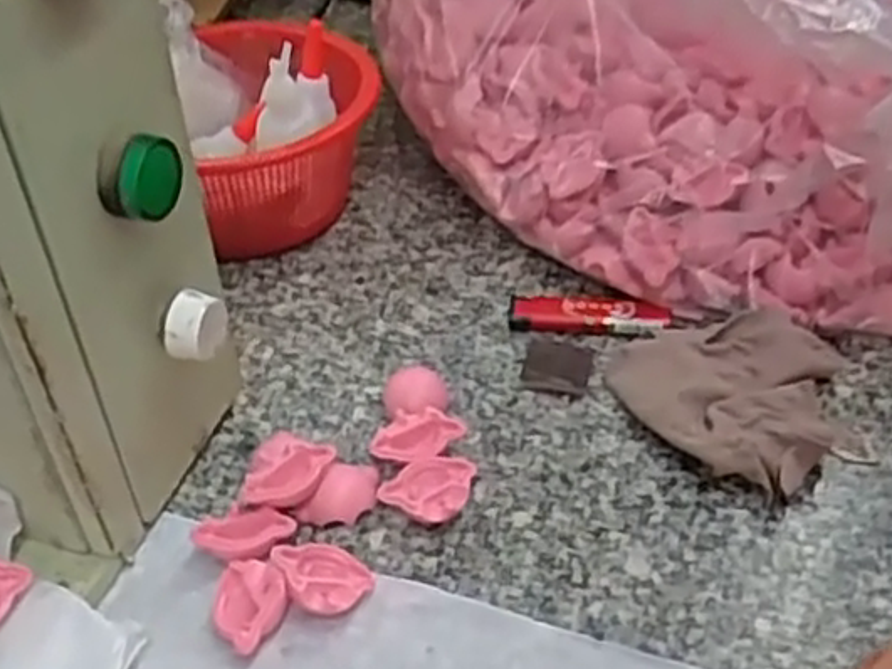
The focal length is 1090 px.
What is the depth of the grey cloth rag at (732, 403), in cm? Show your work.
Edges: (669, 329), (854, 455)
Actual size across the line of sight ≈ 9.6 cm
Apparent size = sqrt((854 - 669)^2 + (455 - 329)^2) = 224 px
Depth = focal length * actual size / apparent size = 1090 * 9.6 / 224 = 46.7 cm
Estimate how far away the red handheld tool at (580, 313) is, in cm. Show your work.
Edges: (508, 313), (672, 317)
Actual size across the line of sight ≈ 7.7 cm
Apparent size = sqrt((672 - 508)^2 + (317 - 313)^2) = 164 px
Depth = focal length * actual size / apparent size = 1090 * 7.7 / 164 = 51.2 cm
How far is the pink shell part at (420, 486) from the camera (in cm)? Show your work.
Edges: (377, 491), (471, 491)
Actual size across the line of sight ≈ 3.7 cm
Apparent size = 471 - 377 = 94 px
Depth = focal length * actual size / apparent size = 1090 * 3.7 / 94 = 42.9 cm
